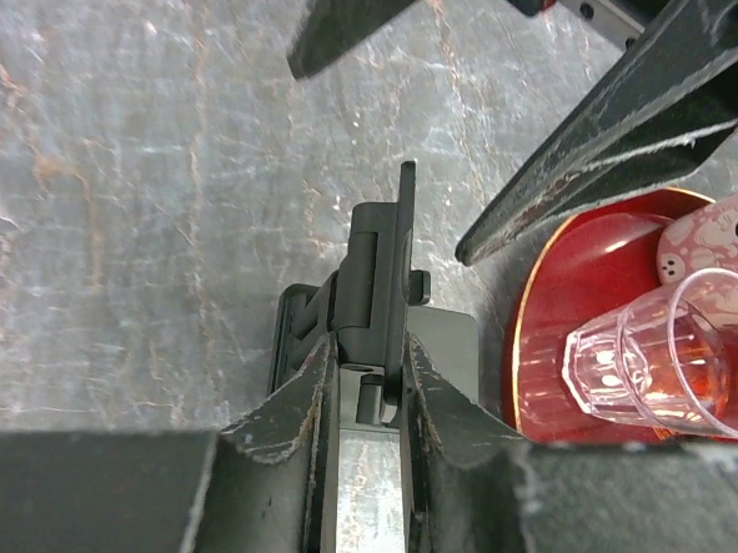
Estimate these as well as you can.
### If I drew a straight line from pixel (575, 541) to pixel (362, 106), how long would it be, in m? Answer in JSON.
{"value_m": 0.32}

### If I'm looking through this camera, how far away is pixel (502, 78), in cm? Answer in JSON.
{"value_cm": 37}

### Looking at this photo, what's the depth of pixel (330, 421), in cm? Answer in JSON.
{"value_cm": 10}

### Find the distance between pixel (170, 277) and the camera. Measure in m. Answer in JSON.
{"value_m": 0.25}

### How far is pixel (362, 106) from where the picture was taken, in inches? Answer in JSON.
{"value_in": 13}

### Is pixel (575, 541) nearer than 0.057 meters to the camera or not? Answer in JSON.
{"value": true}

